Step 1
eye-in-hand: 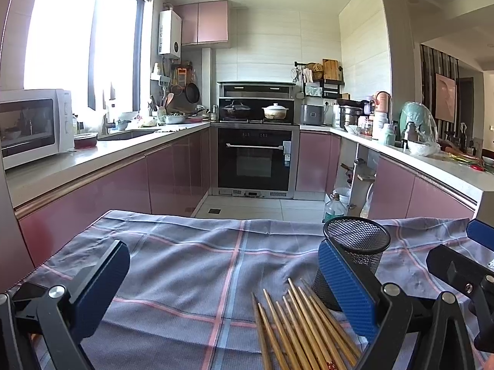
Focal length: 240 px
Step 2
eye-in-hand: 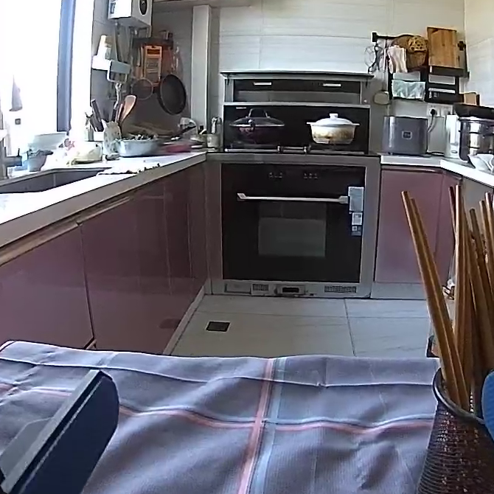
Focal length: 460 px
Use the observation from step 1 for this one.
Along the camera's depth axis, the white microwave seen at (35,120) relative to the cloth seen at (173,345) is farther.
